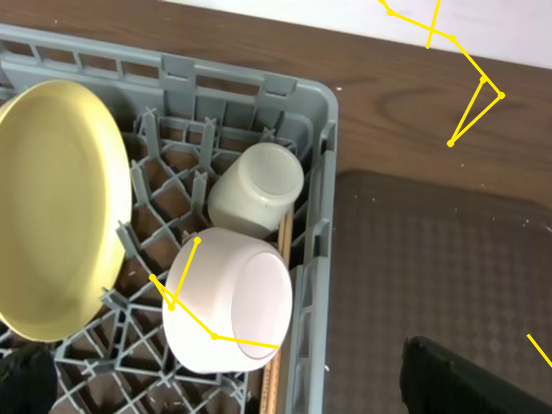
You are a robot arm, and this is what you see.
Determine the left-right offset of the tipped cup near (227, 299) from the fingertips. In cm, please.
right: 0.3 centimeters
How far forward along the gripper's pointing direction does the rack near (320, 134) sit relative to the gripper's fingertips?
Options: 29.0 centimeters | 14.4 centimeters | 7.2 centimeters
29.0 centimeters
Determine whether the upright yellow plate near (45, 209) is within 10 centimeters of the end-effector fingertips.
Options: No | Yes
No
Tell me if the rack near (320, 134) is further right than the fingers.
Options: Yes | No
Yes
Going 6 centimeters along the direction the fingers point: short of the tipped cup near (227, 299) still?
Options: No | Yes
Yes
